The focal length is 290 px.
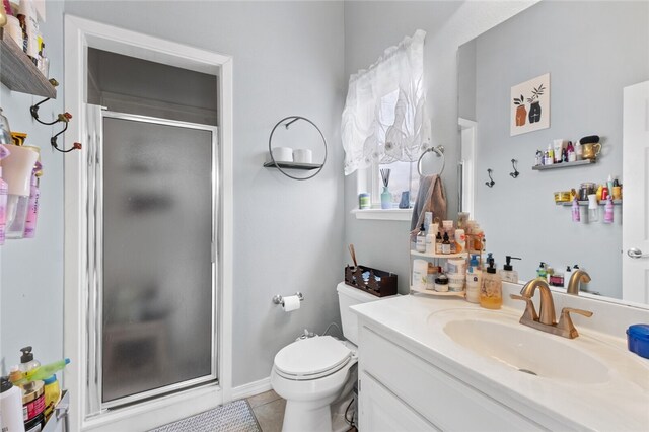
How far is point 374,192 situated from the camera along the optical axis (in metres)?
2.00

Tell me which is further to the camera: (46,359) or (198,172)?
(198,172)

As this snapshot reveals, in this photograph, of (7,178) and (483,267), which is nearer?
(7,178)

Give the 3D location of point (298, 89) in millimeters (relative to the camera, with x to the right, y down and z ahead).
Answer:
(-183, -895, 2025)

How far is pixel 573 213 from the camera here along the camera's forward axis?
98 centimetres

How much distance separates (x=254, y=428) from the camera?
5.22ft

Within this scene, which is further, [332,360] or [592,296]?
[332,360]

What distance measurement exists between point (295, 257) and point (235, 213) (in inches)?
20.4

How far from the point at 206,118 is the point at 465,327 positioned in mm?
2542

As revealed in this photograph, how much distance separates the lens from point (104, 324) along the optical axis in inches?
62.7

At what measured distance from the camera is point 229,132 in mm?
1753

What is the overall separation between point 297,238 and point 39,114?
141cm

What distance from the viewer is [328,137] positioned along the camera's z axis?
7.04 feet

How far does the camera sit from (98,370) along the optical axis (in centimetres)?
156

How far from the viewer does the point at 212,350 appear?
6.08 ft

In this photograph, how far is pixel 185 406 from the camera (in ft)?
5.55

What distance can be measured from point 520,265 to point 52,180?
77.8 inches

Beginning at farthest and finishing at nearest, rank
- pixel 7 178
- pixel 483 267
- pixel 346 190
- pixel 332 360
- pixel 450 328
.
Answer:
pixel 346 190, pixel 332 360, pixel 483 267, pixel 450 328, pixel 7 178

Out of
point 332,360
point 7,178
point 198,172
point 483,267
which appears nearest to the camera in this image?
point 7,178

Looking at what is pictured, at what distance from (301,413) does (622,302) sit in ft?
4.49

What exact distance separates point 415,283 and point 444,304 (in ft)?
0.57

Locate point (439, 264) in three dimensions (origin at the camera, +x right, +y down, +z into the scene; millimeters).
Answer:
(584, 245, 1450)

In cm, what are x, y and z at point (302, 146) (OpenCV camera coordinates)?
(-16, -50, 204)
